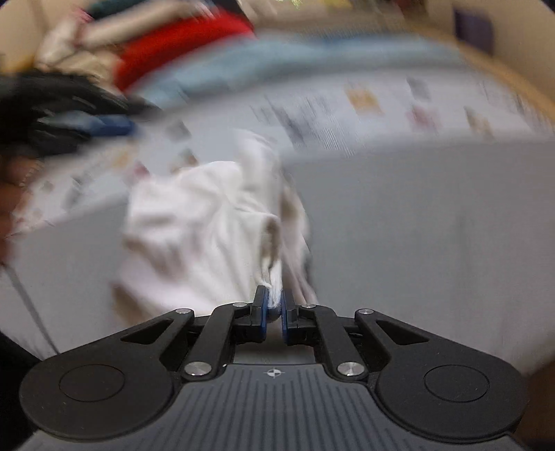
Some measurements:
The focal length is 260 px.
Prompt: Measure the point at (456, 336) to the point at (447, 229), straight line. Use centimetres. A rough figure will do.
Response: 14 cm.

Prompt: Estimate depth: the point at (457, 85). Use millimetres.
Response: 524 mm.

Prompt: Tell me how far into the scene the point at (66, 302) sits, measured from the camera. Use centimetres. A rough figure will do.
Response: 34 cm.

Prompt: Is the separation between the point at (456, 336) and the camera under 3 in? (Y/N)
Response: N.

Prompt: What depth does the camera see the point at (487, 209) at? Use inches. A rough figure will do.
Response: 11 in.

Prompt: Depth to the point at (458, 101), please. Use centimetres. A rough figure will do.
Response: 47 cm.

